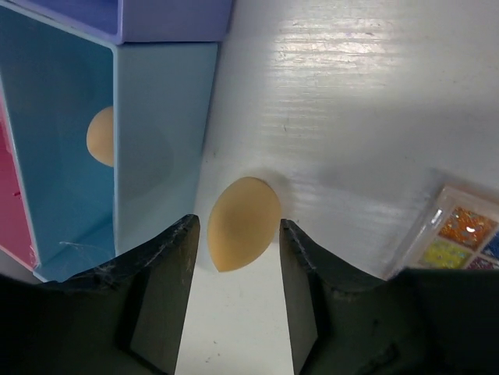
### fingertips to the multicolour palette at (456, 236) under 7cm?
No.

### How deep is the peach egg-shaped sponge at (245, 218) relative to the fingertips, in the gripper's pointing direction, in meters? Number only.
0.011

